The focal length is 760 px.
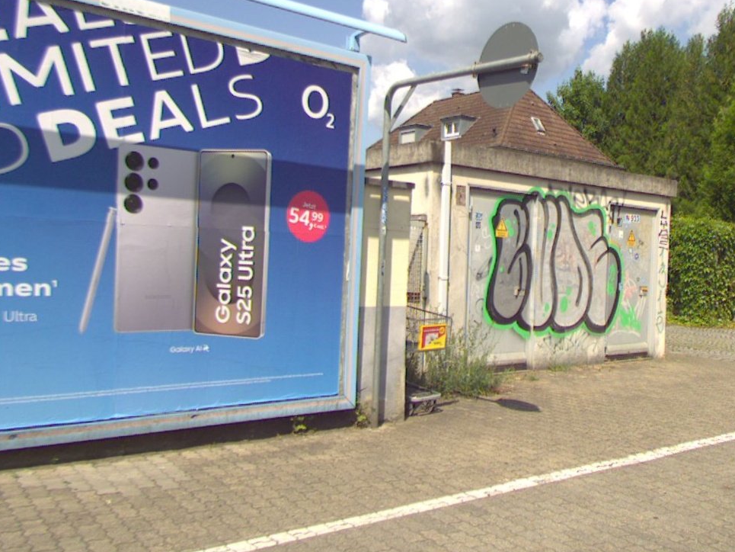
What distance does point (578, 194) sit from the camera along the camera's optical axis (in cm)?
990

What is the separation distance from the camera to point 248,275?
5.85 m

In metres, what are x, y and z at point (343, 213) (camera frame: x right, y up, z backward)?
(-0.18, 0.49, -6.29)

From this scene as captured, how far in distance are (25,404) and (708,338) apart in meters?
13.2

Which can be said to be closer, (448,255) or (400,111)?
(400,111)

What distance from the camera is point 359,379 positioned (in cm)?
654

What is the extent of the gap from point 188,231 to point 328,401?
5.70 ft

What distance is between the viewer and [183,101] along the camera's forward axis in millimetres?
5495

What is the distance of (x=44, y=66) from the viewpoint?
198 inches

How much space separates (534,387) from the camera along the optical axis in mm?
8432

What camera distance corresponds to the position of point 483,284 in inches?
358

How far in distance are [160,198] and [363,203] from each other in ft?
5.56

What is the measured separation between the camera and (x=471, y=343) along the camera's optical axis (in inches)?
328

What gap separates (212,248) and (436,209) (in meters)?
3.54

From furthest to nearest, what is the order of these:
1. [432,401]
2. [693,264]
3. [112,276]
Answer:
[693,264] > [432,401] > [112,276]

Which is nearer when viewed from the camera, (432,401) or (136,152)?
(136,152)

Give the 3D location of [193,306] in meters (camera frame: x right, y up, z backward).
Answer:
(-1.23, -0.21, -5.61)

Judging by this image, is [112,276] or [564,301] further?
[564,301]

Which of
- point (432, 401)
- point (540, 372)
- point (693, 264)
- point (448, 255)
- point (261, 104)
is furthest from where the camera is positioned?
point (693, 264)

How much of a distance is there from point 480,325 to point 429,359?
0.70 meters

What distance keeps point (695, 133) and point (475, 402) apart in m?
37.5

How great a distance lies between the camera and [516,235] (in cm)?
937

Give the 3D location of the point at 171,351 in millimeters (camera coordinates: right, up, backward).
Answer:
(-1371, -519, -5576)
